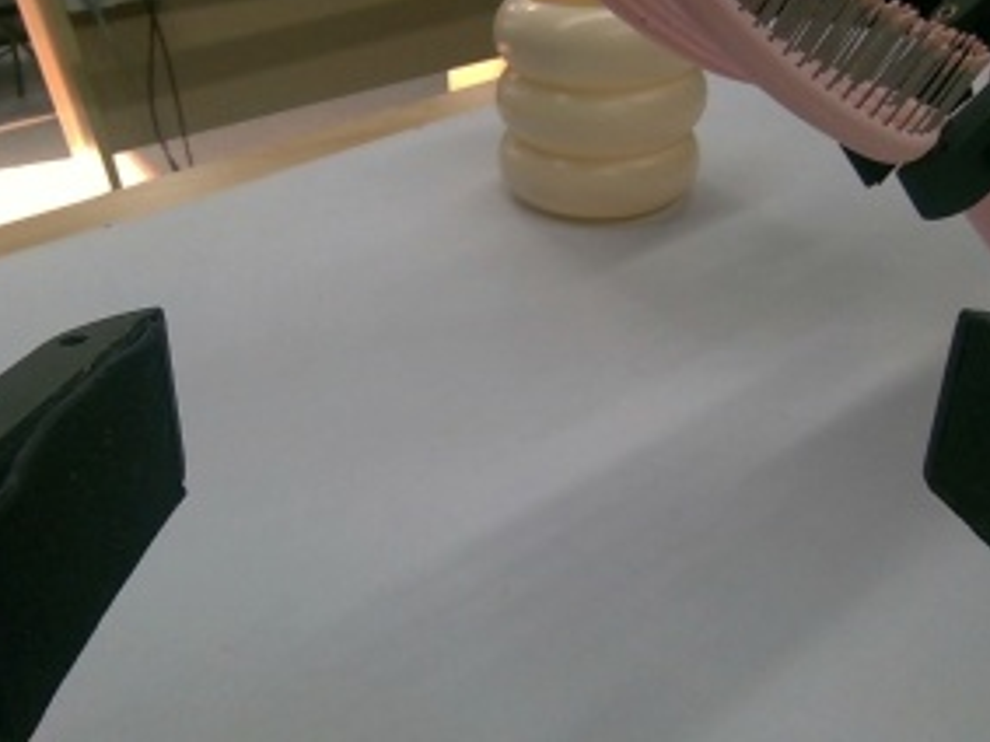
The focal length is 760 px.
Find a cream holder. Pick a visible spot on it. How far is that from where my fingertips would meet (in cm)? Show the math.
Where the fingertips would meet: pixel (536, 372), depth ≈ 11.4 cm
Cream holder: pixel (603, 99), depth ≈ 34.0 cm
Ahead = object depth - fingertip depth = 34.0 - 11.4 = 22.6 cm
Right of the fingertips ≈ 4.9 cm
Down from the fingertips ≈ -10.7 cm
Straight-line distance = √(ahead² + right² + down²) = √(22.6² + 4.9² + (-10.7)²) = 25.5 cm
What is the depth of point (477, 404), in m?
0.277
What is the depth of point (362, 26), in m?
1.654
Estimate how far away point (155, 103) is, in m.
1.488
